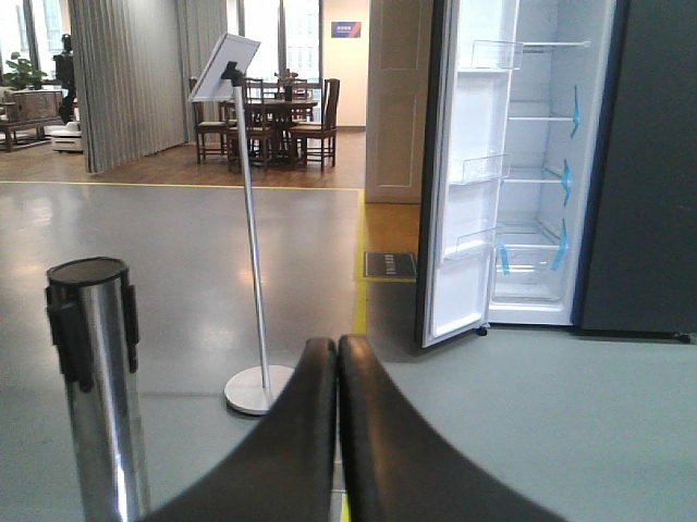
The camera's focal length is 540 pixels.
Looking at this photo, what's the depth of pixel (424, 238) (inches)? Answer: around 75.6in
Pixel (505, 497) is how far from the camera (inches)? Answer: around 2.4in
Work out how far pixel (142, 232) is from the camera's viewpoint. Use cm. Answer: around 374.1cm
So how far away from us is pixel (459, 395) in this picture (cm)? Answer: around 179.2cm
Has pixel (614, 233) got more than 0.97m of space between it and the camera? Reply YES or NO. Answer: YES
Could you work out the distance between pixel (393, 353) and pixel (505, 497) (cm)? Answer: around 205.6cm
